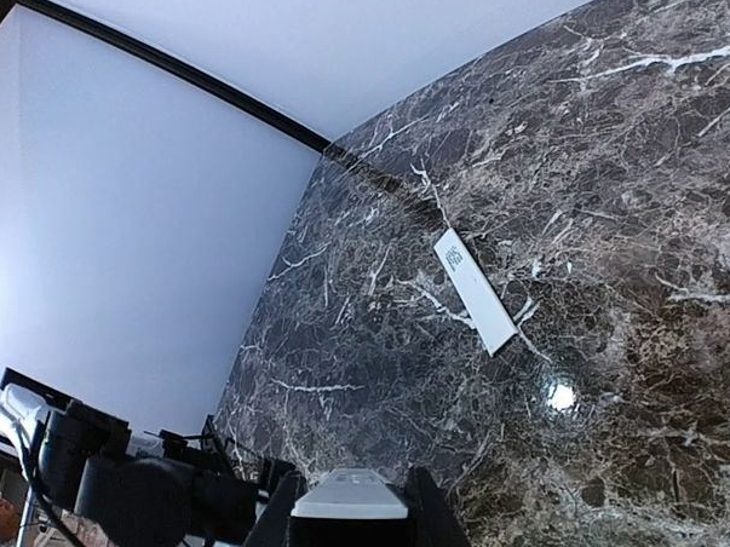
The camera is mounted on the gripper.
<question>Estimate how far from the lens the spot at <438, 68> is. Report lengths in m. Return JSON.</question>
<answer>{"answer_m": 0.609}</answer>
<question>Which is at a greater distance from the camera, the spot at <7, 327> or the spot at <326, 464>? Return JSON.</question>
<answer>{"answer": "spot at <7, 327>"}</answer>
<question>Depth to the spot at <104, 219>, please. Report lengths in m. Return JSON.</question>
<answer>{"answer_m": 0.784}</answer>
